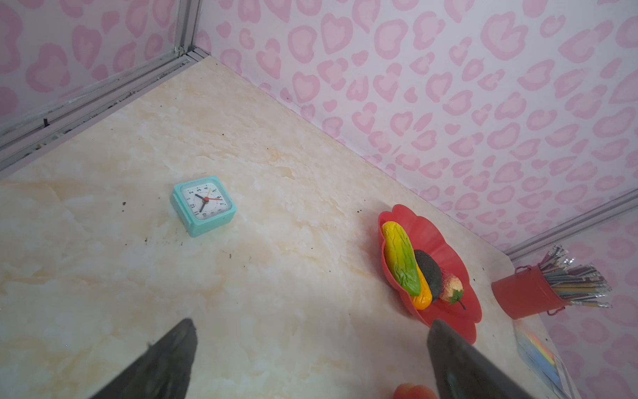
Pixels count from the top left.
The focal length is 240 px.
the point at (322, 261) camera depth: 0.38 m
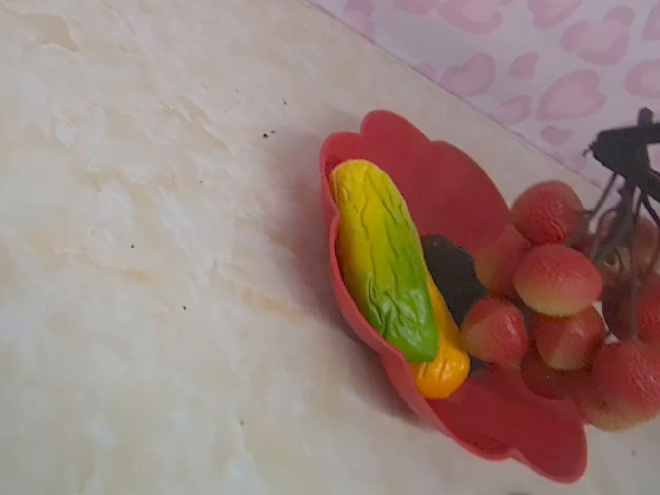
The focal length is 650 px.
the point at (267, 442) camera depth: 0.37 m
